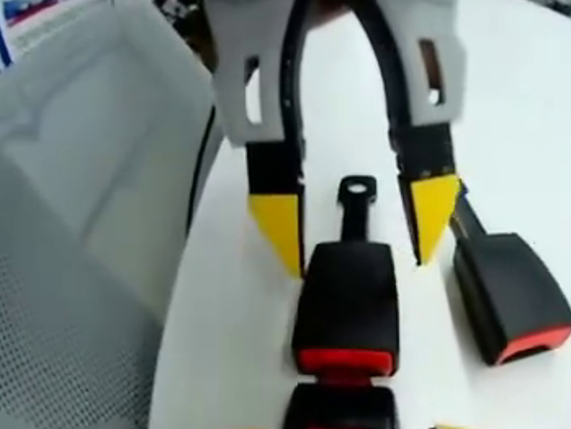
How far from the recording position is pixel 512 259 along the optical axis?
0.156 metres

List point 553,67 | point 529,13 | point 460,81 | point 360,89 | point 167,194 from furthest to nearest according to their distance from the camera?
1. point 529,13
2. point 553,67
3. point 360,89
4. point 167,194
5. point 460,81

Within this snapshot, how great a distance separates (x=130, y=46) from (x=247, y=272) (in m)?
0.263

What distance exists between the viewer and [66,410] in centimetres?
13.4

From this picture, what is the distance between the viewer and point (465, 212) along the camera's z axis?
213 mm

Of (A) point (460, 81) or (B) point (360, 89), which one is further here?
(B) point (360, 89)

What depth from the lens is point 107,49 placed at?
26.9 cm

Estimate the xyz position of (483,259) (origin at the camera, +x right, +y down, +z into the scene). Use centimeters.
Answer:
(10.5, 2.1, 16.2)

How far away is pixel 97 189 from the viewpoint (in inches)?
8.90

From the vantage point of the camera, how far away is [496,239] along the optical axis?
172 mm

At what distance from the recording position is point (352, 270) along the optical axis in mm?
171

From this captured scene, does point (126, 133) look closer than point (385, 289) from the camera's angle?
No

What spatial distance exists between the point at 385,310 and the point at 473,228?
99 millimetres

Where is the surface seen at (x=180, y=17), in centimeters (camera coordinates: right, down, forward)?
(-43.2, -79.1, 116.5)

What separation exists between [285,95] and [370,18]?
46 millimetres

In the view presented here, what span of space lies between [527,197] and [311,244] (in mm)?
174

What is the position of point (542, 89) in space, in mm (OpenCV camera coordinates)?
(346, -198, 366)

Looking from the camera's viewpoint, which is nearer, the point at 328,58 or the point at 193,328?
the point at 193,328

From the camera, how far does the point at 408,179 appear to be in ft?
0.431

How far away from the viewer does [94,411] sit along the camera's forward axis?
0.148 m

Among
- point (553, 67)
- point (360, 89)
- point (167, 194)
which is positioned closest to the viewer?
point (167, 194)

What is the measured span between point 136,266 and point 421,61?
219 millimetres

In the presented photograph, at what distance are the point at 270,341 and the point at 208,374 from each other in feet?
0.132
